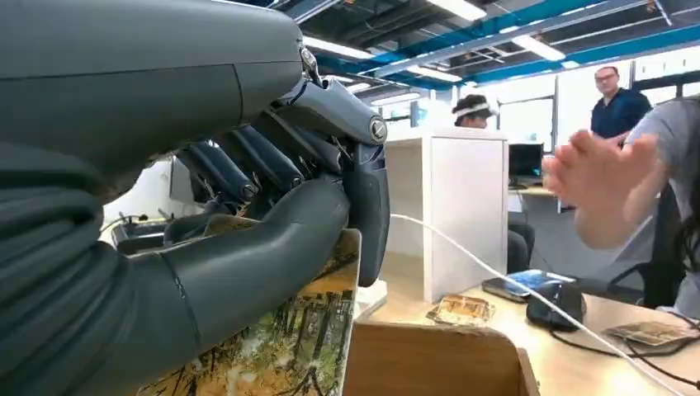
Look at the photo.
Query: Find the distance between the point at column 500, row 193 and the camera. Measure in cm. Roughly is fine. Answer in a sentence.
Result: From where the picture was taken, the point at column 500, row 193 is about 58 cm away.
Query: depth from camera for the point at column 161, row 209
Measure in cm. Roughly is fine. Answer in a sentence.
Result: The z-distance from the camera to the point at column 161, row 209 is 119 cm.
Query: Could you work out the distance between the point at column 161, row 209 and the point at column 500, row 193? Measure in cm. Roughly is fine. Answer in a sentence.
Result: The point at column 500, row 193 lies at a distance from the point at column 161, row 209 of about 107 cm.
